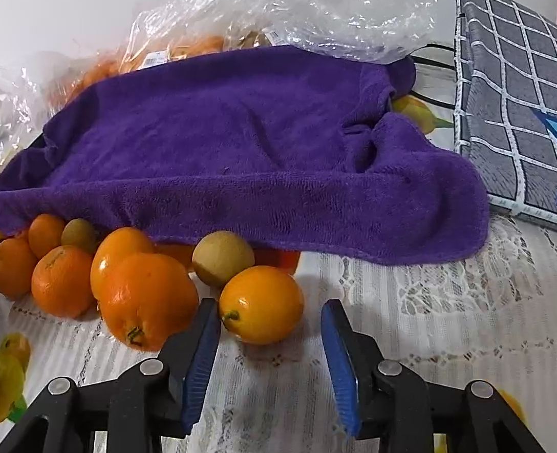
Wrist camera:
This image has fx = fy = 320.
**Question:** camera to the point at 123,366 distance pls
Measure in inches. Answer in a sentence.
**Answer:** The point at 123,366 lies at roughly 4.9 in from the camera.

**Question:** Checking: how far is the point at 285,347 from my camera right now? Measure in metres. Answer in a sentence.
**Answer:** From the viewpoint of this photo, the point at 285,347 is 0.123 m away.

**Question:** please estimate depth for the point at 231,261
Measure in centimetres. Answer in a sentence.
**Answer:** In camera coordinates, the point at 231,261 has a depth of 13.5 cm.

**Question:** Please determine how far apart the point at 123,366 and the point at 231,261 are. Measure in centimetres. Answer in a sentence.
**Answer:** The vector from the point at 123,366 to the point at 231,261 has a length of 7.3 cm.

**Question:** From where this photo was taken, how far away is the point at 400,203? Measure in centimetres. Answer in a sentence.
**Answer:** Looking through the camera, the point at 400,203 is about 12.5 cm away.

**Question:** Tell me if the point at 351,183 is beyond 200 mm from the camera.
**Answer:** no

